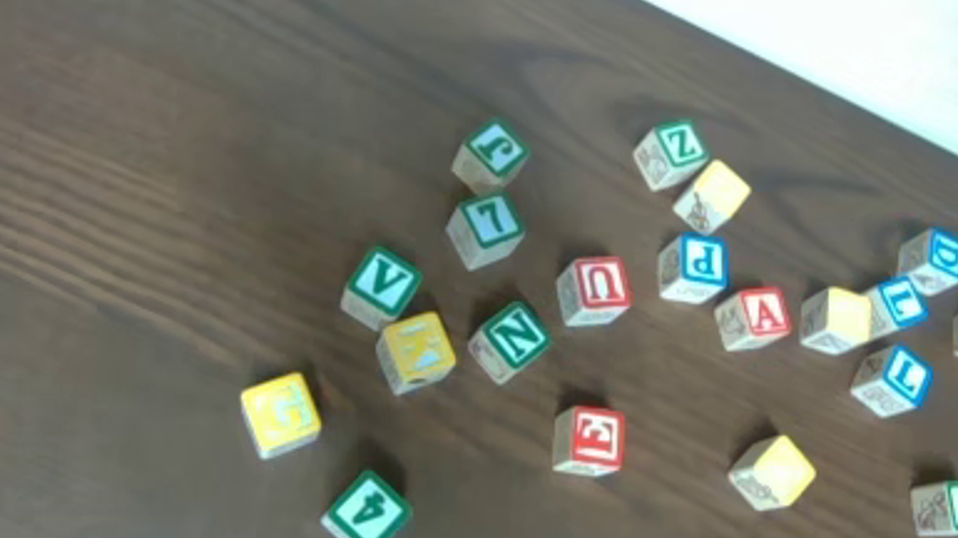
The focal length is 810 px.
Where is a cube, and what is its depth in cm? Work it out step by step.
Position in the image: (372, 514)
Edges: (342, 494), (390, 537)
Apparent size = sqrt((390 - 342)**2 + (537 - 494)**2) = 64 px
Actual size ~ 3.0 cm
Distance from the camera = focal length * actual size / apparent size = 810 * 3.0 / 64 = 38.0 cm
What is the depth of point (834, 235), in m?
0.56
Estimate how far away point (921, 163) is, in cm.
60.0
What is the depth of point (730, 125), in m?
0.56
